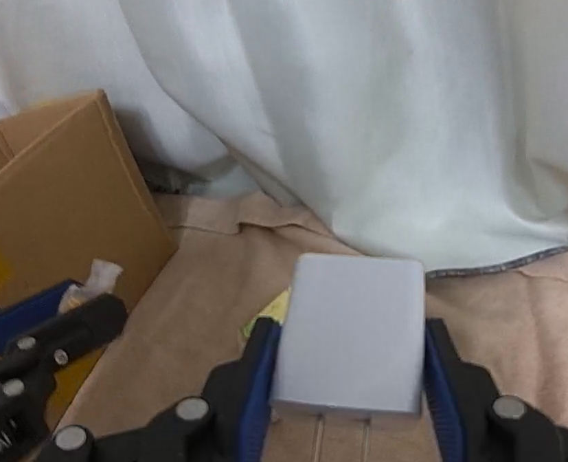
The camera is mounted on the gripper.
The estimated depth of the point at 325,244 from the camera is 32 centimeters.
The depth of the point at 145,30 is 27 centimeters.
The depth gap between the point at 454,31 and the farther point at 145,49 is 6 centimeters.
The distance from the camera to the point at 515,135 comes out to 25 centimeters.
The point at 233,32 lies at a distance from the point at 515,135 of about 20 centimeters.
